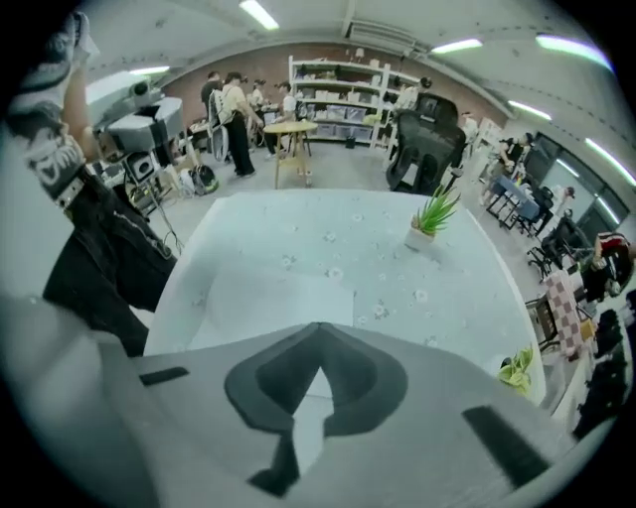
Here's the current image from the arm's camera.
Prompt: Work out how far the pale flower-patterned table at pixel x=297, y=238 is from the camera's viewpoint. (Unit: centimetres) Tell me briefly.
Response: Depth: 27.9 centimeters.

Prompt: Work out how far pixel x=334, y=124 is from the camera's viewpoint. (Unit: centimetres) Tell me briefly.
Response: Depth: 297.2 centimeters.

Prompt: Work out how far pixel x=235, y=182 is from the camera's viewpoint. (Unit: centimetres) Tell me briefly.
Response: Depth: 211.9 centimeters.

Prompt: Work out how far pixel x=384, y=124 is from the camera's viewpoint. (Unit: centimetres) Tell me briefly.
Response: Depth: 285.4 centimeters.

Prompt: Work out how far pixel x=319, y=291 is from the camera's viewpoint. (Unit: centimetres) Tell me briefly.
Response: Depth: 21.7 centimeters.

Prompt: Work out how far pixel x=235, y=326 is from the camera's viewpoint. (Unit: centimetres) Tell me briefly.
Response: Depth: 17.9 centimeters.

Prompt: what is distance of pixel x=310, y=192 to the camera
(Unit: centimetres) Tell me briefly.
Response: I'd estimate 37.9 centimeters.

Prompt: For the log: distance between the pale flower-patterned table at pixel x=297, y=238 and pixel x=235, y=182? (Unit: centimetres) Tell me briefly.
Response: Best guess: 253.6 centimeters.

